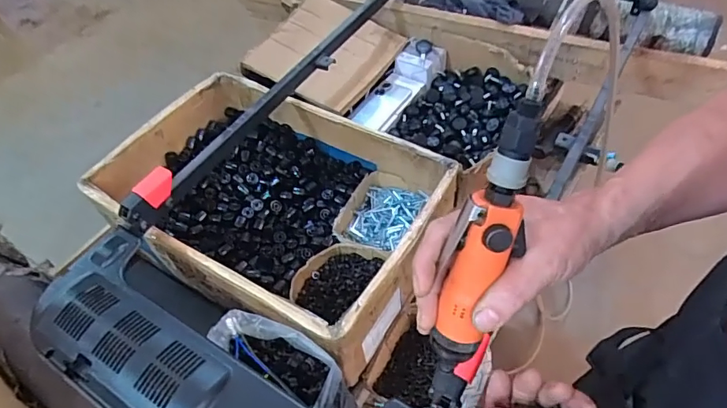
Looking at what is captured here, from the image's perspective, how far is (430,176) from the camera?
0.82 m

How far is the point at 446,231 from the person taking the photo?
1.185ft

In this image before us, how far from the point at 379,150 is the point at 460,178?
0.480ft

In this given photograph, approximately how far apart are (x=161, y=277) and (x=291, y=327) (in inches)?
15.11

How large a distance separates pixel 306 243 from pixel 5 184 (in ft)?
5.96

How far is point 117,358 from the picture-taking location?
53.5 centimetres

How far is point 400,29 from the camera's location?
3.559ft

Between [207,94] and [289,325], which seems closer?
[289,325]

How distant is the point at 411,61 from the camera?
105.9 cm

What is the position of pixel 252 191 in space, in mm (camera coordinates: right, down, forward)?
(-205, -24, 905)

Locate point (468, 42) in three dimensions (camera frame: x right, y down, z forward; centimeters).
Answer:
(21.9, -33.6, 102.1)

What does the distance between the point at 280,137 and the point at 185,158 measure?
0.19 meters

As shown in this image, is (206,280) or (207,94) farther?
(207,94)

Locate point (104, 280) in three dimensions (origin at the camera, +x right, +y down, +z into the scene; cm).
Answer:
(-31.7, 9.4, 59.9)

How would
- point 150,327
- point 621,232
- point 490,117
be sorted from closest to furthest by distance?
point 621,232
point 150,327
point 490,117

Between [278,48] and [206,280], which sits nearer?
[206,280]

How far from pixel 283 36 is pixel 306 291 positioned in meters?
0.61

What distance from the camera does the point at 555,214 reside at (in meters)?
0.37

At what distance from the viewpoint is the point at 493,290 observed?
1.137 feet

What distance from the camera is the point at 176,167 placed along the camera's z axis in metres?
0.91

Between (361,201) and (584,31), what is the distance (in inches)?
22.33

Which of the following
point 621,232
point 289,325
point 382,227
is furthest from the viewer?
point 382,227

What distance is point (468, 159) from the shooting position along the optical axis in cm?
86.4
